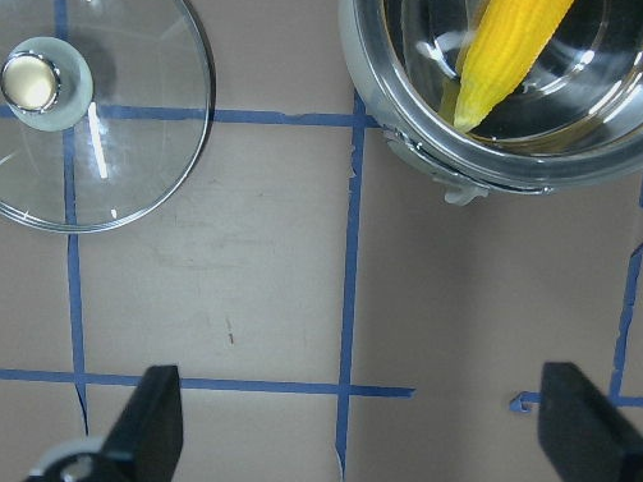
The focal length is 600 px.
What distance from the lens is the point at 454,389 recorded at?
0.532 metres

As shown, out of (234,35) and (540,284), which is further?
(540,284)

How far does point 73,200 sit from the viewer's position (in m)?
0.499

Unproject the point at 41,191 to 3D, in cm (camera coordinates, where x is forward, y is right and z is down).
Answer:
(49.8, -23.4, -4.2)

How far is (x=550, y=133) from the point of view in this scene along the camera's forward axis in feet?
1.393

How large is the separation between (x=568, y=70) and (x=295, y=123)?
0.678 ft

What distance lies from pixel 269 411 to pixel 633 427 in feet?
1.492

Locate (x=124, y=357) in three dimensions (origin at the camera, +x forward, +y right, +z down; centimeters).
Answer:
(53.1, -17.5, 10.3)

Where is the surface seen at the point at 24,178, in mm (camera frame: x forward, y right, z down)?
(495, -247, -52)

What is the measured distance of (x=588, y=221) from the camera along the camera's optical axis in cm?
49.6

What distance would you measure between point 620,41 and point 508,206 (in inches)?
5.76

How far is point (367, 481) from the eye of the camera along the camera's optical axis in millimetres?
554

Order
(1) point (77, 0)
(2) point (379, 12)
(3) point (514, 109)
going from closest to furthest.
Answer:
(2) point (379, 12) → (3) point (514, 109) → (1) point (77, 0)

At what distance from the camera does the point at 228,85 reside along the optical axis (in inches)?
18.75

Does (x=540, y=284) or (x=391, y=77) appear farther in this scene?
(x=540, y=284)

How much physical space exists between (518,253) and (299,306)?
19.0 centimetres

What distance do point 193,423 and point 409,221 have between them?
267 millimetres

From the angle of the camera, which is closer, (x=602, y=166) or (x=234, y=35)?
(x=602, y=166)

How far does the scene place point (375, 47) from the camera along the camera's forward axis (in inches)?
13.44

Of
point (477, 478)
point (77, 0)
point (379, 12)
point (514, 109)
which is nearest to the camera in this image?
point (379, 12)

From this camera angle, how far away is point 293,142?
486 mm

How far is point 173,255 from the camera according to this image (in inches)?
20.03

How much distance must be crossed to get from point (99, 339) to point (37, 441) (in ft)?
0.397
